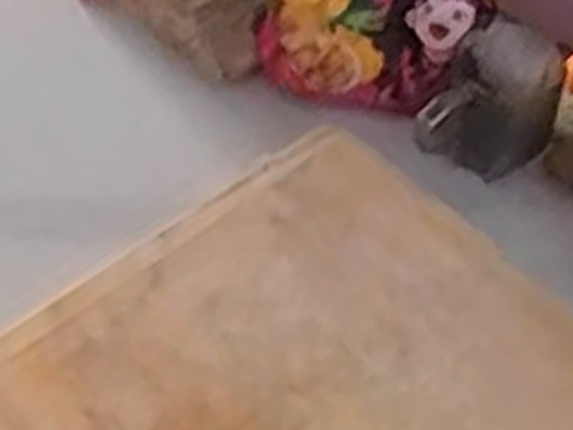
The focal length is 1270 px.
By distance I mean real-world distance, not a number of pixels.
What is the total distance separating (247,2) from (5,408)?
340 mm

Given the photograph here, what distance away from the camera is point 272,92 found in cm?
84.9

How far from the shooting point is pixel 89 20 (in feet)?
2.899

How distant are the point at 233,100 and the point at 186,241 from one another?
129 mm

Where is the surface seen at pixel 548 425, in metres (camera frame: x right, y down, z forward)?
(0.142, 0.115, 0.687)

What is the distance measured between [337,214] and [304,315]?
0.261 feet

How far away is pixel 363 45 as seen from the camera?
0.846 meters

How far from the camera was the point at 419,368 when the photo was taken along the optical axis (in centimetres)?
71.2

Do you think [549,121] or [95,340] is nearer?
[95,340]

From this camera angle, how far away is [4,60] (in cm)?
85.4

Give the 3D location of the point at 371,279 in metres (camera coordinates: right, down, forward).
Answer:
(0.050, 0.038, 0.749)

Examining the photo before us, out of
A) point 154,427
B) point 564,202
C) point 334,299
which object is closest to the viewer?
point 154,427

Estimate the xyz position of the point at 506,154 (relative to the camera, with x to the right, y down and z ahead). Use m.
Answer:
(0.141, -0.039, 0.813)

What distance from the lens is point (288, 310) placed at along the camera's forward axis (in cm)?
73.3

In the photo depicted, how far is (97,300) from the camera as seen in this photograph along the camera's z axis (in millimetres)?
724

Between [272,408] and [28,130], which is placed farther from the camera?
[28,130]

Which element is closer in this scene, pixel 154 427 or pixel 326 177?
pixel 154 427

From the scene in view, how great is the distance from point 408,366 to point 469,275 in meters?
0.073

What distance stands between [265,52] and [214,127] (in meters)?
0.082

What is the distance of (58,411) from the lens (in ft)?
2.223

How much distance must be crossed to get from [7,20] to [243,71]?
169 millimetres

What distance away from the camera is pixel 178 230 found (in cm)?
76.4

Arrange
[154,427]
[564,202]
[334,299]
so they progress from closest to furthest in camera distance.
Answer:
[154,427]
[334,299]
[564,202]
